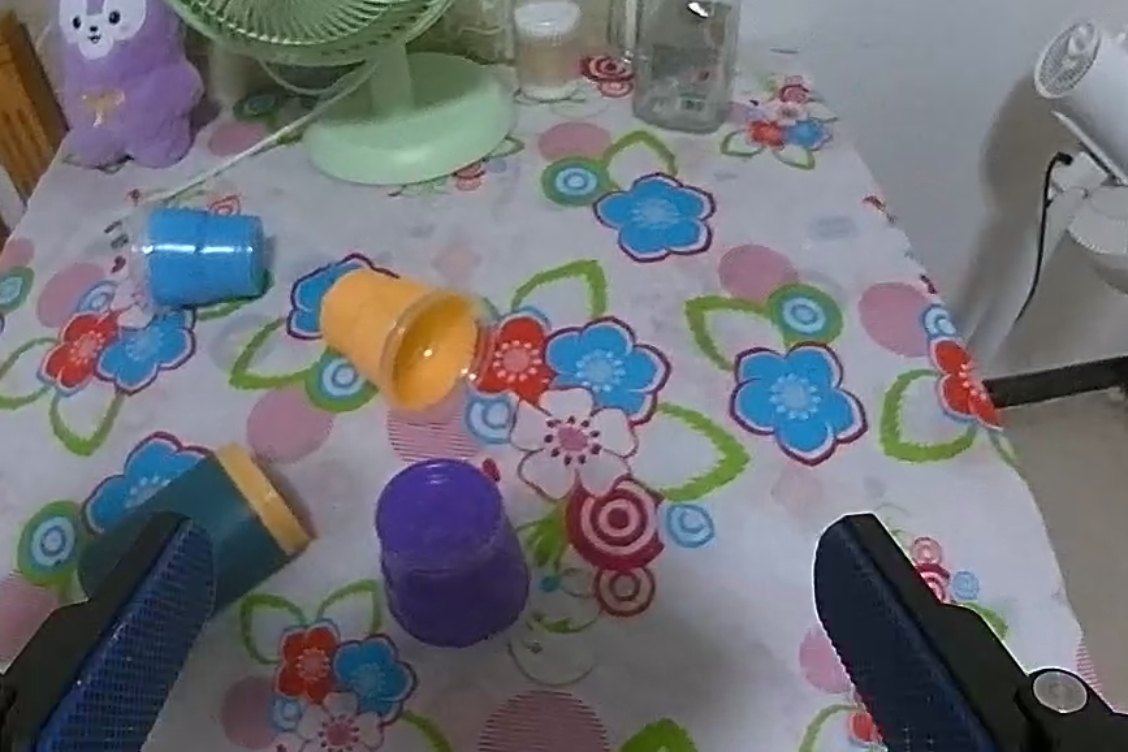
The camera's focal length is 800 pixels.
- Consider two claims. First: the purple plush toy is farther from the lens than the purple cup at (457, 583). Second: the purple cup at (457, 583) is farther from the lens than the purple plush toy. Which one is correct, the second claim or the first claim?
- The first claim.
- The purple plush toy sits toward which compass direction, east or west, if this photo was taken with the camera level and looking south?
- East.
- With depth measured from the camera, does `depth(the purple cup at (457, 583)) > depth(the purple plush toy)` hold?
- No.
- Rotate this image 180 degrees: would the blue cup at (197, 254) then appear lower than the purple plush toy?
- No.
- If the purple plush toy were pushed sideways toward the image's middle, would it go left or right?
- Right.
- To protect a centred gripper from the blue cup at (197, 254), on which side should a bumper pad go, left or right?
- Left.
